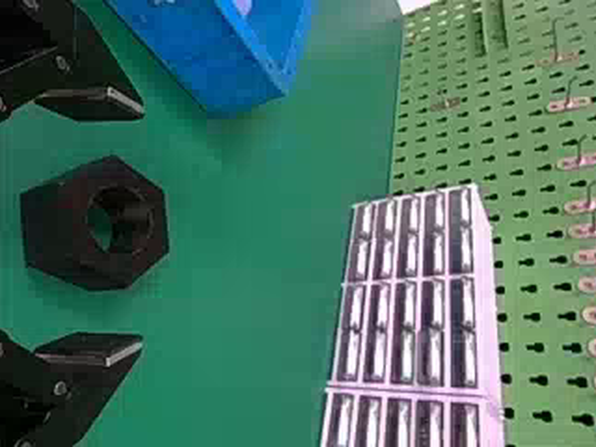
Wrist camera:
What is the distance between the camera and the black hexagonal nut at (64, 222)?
~0.262m.
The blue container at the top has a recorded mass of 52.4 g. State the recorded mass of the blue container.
52.4 g
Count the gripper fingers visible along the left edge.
Two
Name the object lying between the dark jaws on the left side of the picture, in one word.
Nut
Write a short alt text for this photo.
A robot gripper approaches a black hex nut on a green surface, with a blue bin and a pegboard nearby.
